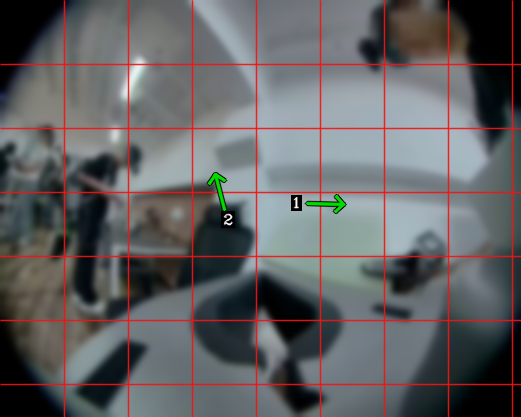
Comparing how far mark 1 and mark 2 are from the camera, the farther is mark 2.
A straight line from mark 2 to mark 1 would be 115 cm long.
